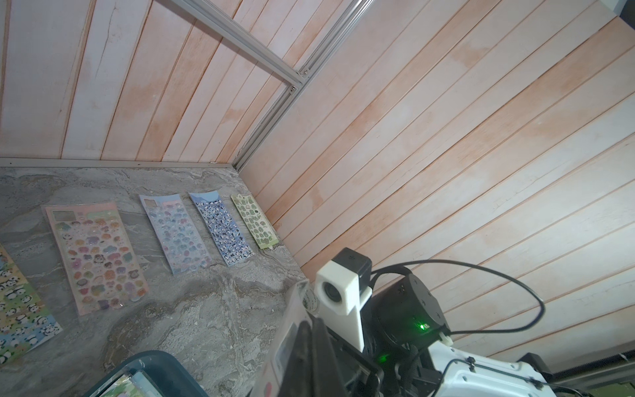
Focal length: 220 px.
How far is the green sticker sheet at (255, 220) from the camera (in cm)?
70.3
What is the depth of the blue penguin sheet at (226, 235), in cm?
60.1
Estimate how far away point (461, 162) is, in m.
0.589
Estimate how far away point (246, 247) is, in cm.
62.9
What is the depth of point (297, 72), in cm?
66.6
